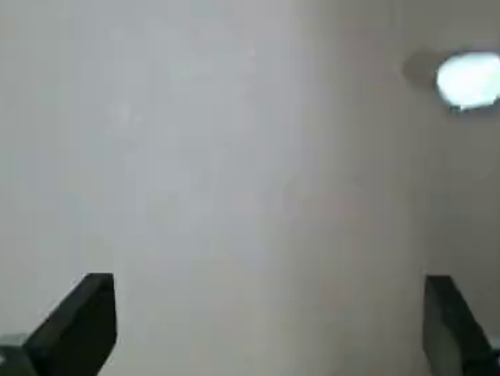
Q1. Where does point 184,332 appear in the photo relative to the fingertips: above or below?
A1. Point 184,332 appears below the fingertips in the photo.

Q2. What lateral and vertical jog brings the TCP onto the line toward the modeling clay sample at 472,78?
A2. Needs 0.128 meters right and 0.046 meters up to point at the modeling clay sample at 472,78.

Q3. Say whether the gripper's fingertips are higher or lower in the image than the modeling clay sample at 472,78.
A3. In the image, the gripper's fingertips appear lower than the modeling clay sample at 472,78.

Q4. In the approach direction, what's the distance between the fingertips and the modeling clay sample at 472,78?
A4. 0.233 meters along the approach axis.

